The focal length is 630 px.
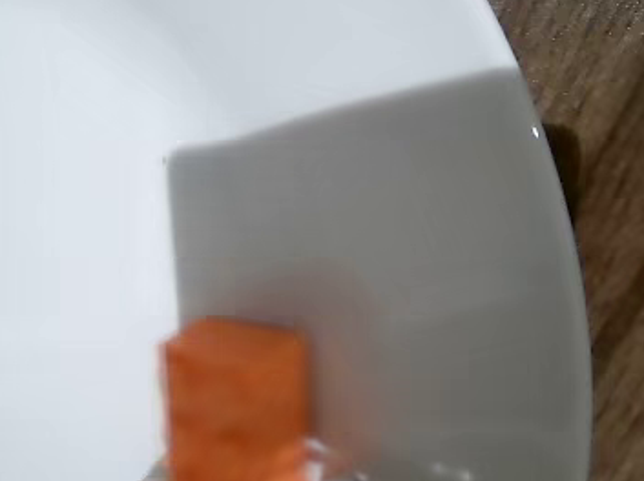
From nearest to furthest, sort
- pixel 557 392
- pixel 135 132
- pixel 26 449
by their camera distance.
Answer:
pixel 557 392
pixel 135 132
pixel 26 449

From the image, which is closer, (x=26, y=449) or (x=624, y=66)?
(x=624, y=66)

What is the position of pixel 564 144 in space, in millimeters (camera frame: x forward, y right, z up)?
(91, 32, 13)

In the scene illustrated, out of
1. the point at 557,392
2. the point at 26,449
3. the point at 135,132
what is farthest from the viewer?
the point at 26,449

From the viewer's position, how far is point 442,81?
7.3cm

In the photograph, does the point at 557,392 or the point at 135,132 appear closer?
the point at 557,392

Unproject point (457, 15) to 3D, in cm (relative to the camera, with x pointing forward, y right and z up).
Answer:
(7.1, 1.4, 2.4)

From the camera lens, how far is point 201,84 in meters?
0.093

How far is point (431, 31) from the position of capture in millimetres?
72

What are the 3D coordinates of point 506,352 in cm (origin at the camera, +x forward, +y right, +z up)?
(7.8, 2.2, -1.3)

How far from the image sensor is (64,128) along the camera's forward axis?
10.5 cm

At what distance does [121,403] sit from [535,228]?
0.257 ft

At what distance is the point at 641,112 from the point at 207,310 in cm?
6.6

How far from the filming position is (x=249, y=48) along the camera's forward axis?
86mm

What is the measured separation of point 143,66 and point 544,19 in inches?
2.25

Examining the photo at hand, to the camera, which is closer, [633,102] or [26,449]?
[633,102]

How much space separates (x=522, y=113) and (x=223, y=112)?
4.2 cm

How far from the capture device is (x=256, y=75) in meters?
0.087

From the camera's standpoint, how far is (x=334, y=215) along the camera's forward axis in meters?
0.086

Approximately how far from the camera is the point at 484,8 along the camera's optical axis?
0.071 m

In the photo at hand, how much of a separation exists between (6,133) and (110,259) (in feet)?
0.097

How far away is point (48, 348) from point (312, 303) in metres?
0.058

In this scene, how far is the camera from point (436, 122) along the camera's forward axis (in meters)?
0.075
